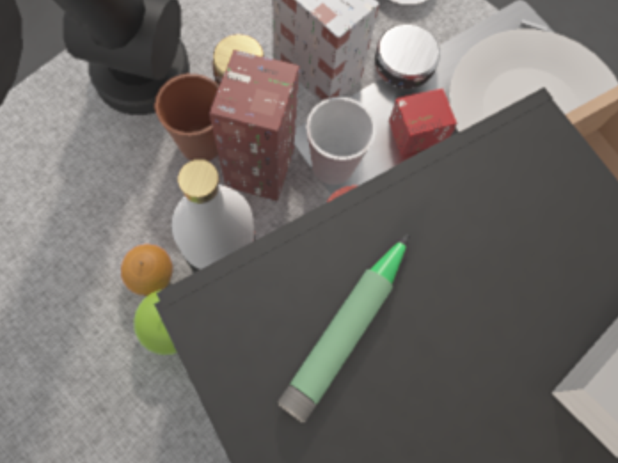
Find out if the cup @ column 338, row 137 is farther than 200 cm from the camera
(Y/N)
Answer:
N
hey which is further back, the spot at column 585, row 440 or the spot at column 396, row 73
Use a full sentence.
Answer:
Comparing the spot at column 396, row 73 and the spot at column 585, row 440, the more distant object is the spot at column 396, row 73.
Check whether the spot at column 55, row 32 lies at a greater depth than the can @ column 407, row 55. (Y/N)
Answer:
Y
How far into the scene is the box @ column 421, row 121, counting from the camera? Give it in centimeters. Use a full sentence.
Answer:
In camera coordinates, the box @ column 421, row 121 has a depth of 77.1 cm.
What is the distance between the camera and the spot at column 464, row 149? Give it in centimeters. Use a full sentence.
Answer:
The depth at the spot at column 464, row 149 is 37.1 cm.
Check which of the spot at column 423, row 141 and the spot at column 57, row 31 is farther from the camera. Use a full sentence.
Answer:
Between the spot at column 423, row 141 and the spot at column 57, row 31, the greater distance from the camera belongs to the spot at column 57, row 31.
